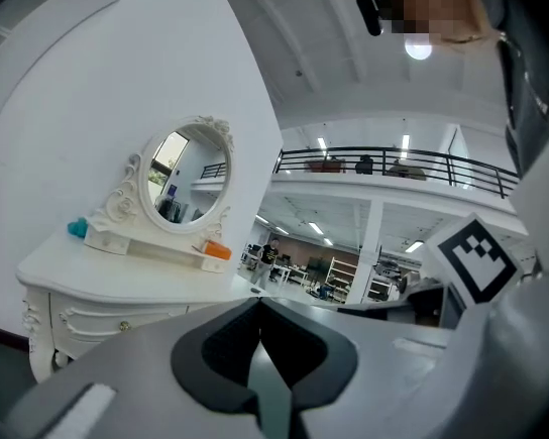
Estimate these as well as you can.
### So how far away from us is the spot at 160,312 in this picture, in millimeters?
approximately 330 millimeters

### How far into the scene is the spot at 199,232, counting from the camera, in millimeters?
approximately 823 millimeters

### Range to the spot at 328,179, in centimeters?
approximately 299.0 centimeters

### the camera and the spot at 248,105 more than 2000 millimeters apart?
no

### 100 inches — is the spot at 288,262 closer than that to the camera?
no

